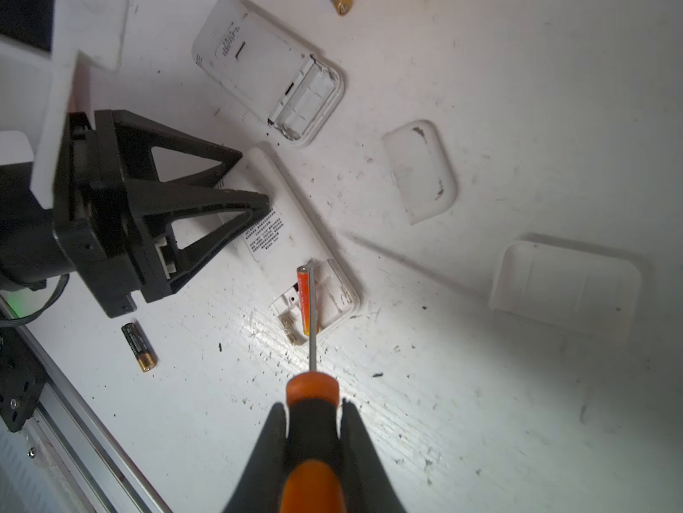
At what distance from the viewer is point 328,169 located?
7.60 inches

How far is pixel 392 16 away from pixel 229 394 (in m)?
0.268

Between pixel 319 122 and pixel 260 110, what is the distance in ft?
0.141

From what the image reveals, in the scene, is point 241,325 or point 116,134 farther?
point 241,325

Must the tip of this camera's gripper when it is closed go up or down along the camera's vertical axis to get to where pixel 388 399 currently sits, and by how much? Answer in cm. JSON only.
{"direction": "down", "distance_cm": 3.1}

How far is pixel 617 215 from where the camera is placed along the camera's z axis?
151mm

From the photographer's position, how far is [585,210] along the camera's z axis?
0.507 feet

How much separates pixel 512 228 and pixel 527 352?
60mm

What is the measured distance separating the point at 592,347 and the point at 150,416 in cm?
30.7

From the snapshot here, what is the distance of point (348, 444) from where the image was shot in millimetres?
67

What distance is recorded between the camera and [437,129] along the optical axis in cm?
17.5

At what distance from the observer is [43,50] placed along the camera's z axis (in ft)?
0.292

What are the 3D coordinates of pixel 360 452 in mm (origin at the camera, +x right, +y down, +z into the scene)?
(4, 39, 63)

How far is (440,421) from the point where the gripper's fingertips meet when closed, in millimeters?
105

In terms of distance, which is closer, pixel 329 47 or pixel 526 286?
pixel 526 286

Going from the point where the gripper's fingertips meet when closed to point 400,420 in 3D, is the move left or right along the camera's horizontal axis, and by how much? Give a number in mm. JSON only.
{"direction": "right", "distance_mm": 44}

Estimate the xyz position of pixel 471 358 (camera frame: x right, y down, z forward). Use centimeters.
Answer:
(6.9, 5.2, 16.6)

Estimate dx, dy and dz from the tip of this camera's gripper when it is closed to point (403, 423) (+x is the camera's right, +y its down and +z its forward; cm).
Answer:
(4.5, 4.2, 8.0)

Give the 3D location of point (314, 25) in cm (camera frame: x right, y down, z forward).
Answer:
(-2.0, -15.4, 20.2)

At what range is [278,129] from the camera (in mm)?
196

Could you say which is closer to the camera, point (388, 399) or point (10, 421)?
point (388, 399)

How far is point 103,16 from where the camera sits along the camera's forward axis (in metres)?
0.092

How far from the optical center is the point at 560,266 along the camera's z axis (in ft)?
0.489

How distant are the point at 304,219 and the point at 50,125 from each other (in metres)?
0.123

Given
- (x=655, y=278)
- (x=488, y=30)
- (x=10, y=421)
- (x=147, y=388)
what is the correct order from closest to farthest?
1. (x=655, y=278)
2. (x=488, y=30)
3. (x=147, y=388)
4. (x=10, y=421)

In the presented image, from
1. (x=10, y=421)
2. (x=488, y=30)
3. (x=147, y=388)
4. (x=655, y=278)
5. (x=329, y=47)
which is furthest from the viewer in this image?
(x=10, y=421)

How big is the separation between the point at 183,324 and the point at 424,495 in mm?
199
